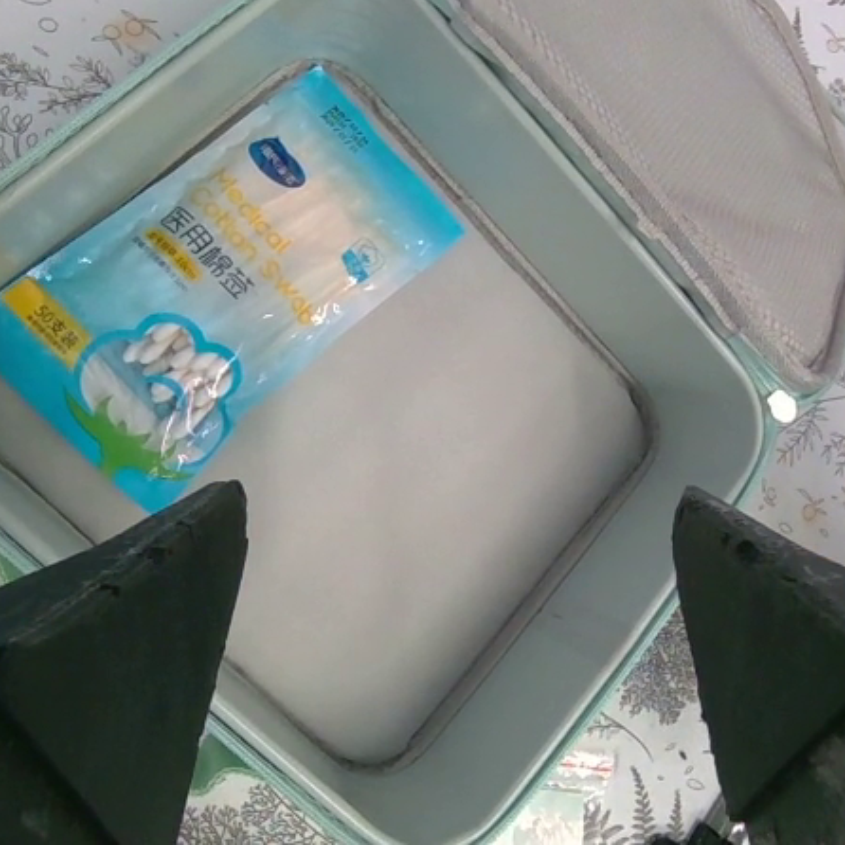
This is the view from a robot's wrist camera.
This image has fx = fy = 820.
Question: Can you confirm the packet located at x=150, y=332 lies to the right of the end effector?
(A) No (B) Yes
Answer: A

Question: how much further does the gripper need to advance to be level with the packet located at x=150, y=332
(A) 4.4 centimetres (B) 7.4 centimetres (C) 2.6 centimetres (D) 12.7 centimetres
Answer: D

